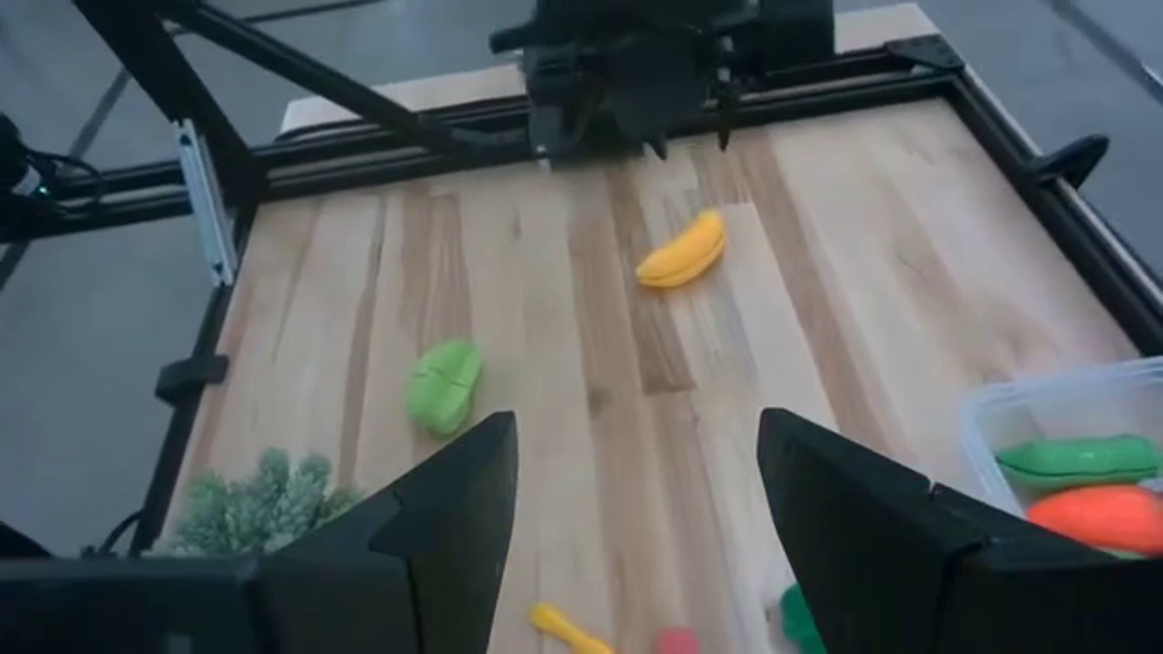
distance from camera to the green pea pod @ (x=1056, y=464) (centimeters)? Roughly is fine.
It's 36 centimeters away.
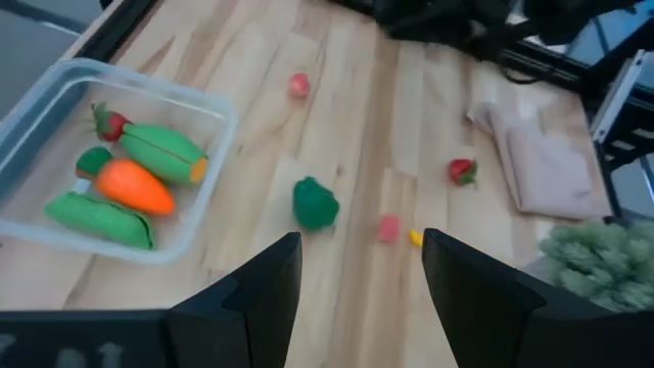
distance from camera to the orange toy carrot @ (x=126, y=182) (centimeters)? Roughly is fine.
It's 30 centimeters away.
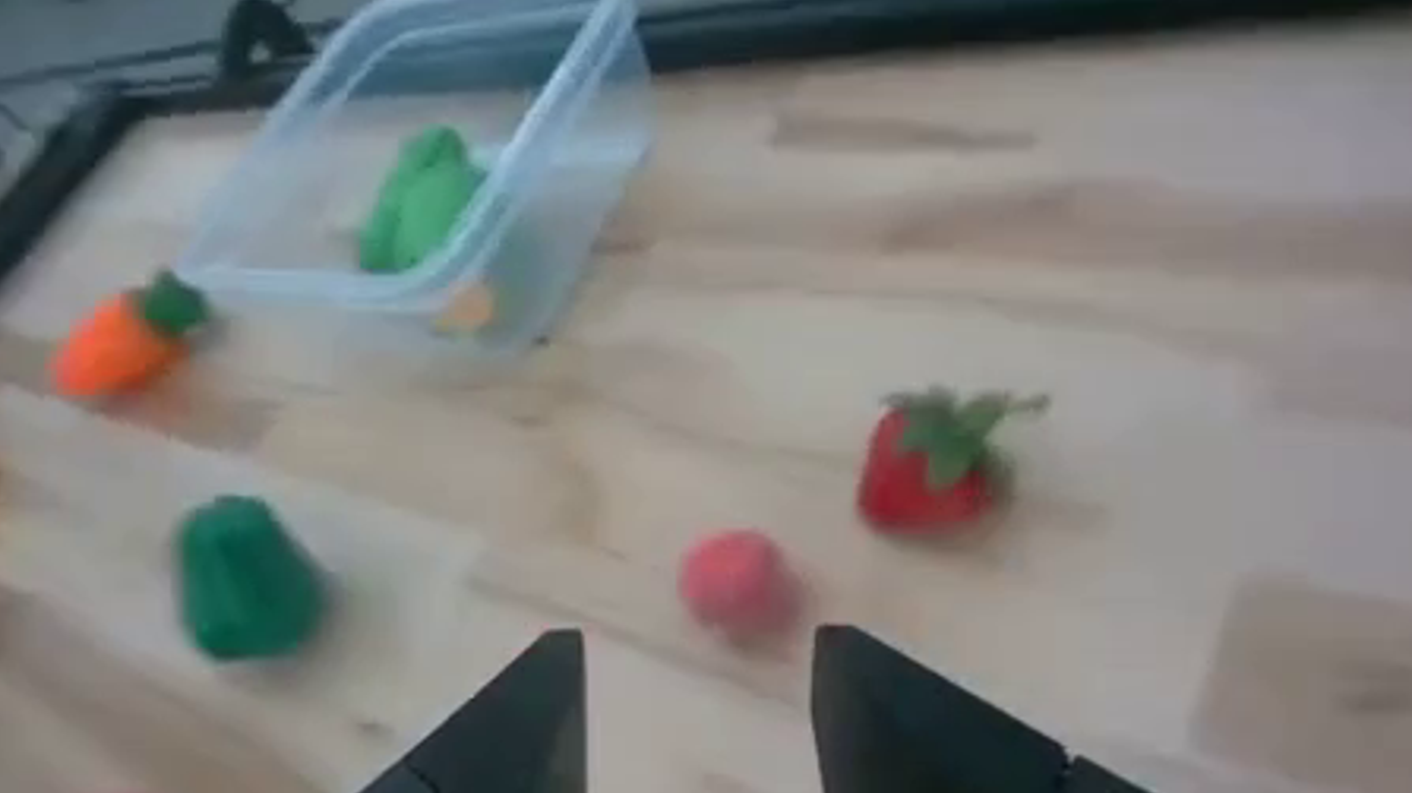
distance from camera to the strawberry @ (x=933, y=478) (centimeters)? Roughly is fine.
It's 25 centimeters away.
